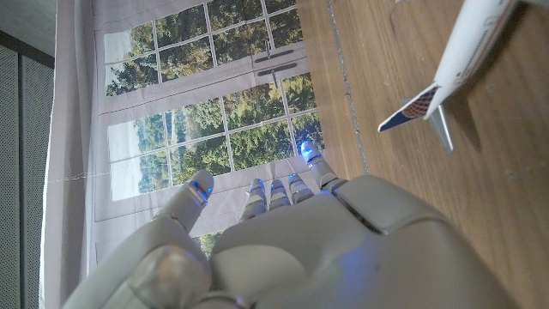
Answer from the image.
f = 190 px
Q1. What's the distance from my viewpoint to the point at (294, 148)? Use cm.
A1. 56.7 cm or so.

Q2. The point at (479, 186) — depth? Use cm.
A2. Roughly 12.1 cm.

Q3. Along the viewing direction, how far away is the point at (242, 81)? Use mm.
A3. Estimated at 611 mm.

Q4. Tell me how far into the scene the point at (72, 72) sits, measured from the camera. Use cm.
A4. Its depth is about 65.7 cm.

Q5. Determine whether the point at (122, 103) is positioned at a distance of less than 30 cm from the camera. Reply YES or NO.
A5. NO

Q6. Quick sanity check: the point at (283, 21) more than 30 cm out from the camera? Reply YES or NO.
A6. YES

